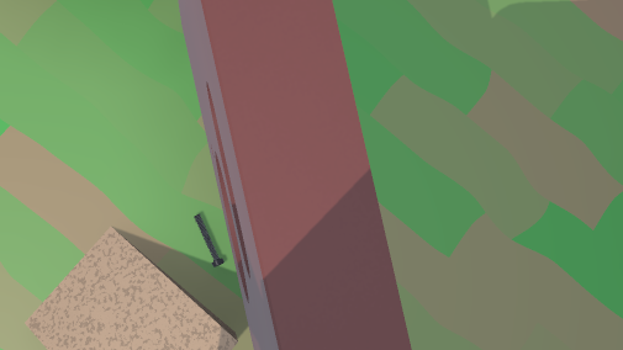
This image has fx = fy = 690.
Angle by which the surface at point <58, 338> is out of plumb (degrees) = 58
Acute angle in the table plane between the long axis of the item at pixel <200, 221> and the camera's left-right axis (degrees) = 65
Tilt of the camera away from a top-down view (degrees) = 11
